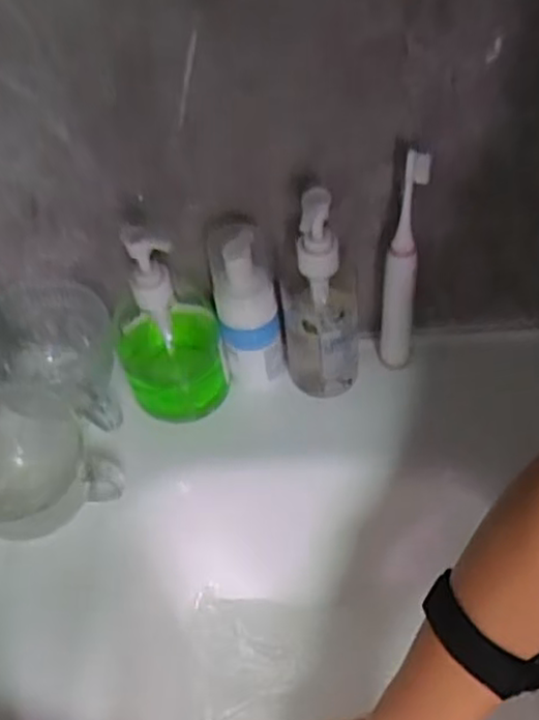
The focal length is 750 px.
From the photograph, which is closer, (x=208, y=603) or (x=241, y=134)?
(x=241, y=134)

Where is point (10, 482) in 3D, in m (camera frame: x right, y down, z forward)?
(-0.202, 0.099, 0.590)

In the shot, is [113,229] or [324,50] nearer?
[324,50]

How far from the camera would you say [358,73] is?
508 mm

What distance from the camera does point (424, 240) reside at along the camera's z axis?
60.2cm

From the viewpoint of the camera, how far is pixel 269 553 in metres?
0.607

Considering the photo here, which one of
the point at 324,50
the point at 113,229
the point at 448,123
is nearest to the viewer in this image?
the point at 324,50

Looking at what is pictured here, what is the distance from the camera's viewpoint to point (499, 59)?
509 mm

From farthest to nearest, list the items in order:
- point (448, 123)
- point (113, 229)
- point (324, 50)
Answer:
point (113, 229)
point (448, 123)
point (324, 50)

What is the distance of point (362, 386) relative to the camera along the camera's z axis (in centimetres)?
64.6

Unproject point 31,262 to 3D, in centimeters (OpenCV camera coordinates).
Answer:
(-18.6, -7.1, 61.8)

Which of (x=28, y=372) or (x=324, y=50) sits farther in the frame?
(x=28, y=372)

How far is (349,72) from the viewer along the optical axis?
50.7 centimetres

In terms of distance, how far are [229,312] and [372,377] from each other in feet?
0.472

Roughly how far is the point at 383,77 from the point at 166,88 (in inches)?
5.54

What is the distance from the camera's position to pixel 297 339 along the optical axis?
23.82 inches

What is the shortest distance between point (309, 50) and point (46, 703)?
0.483m

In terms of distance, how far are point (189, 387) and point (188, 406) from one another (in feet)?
0.053

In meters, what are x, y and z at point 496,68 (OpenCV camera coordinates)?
(0.147, -0.182, 0.513)

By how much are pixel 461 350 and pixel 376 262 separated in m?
0.114

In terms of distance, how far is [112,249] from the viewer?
0.604 metres

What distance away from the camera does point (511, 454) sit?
0.610 metres

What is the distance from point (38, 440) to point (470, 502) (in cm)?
34.7
